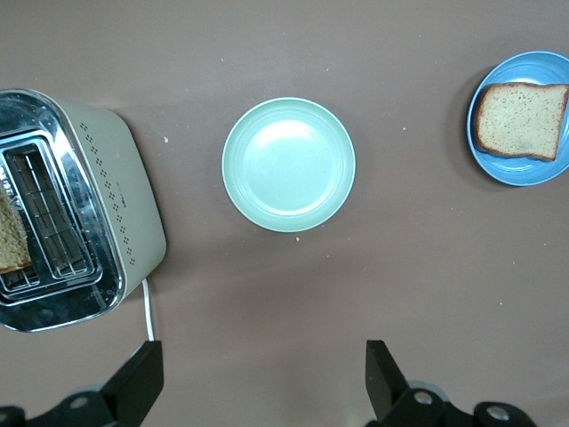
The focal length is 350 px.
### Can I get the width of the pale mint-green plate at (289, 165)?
~199 mm

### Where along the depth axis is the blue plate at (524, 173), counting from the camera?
~542 mm

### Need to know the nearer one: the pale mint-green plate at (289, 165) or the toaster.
the toaster

